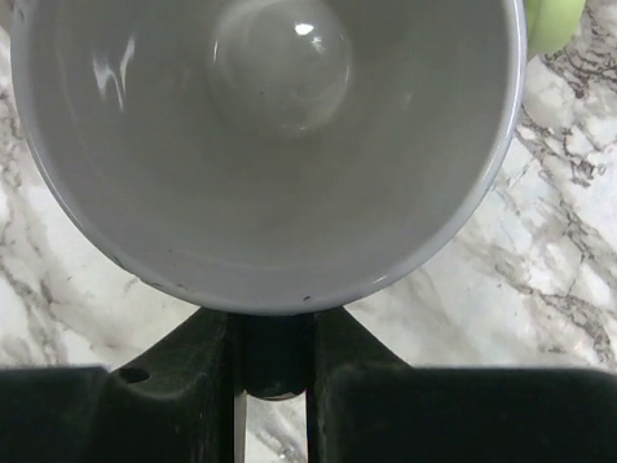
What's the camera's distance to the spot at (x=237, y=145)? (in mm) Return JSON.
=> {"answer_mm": 117}
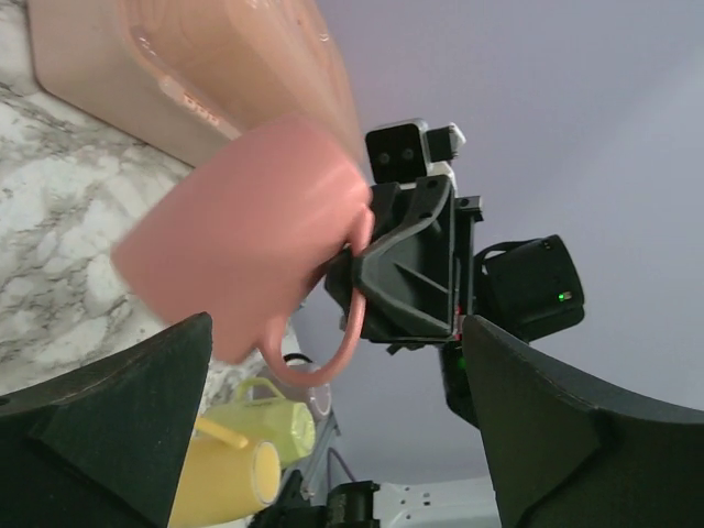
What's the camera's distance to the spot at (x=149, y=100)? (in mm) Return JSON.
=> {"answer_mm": 403}
